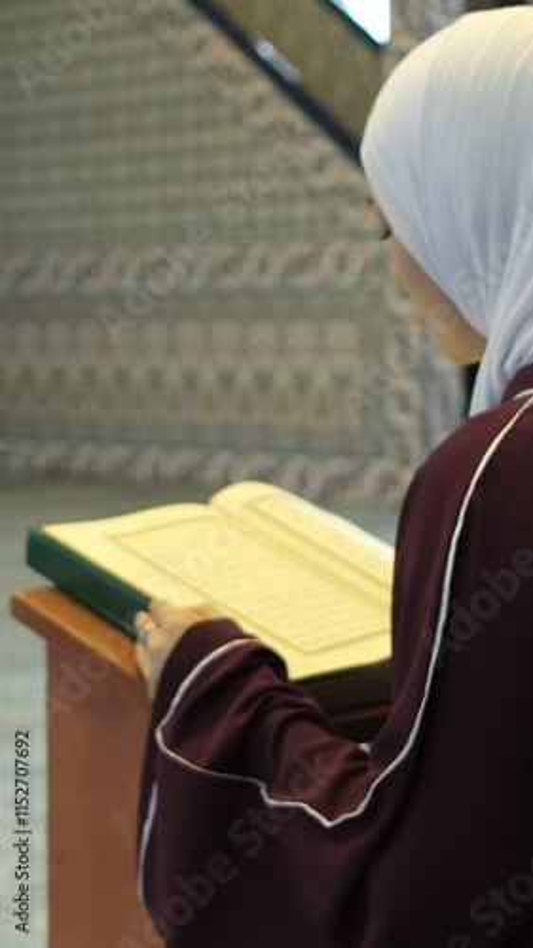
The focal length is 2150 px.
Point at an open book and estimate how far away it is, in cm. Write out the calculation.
Location: (243, 577)
Edges: (31, 531), (387, 611)
Size in pixels = sqrt((387 - 31)^2 + (611 - 531)^2) = 365 px
True size ≈ 32.0 cm
Distance = focal length * true size / size in pixels = 2150 * 32.0 / 365 = 188.5 cm
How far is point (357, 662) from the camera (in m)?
1.76
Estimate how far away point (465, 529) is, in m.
1.47
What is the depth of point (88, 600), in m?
1.86
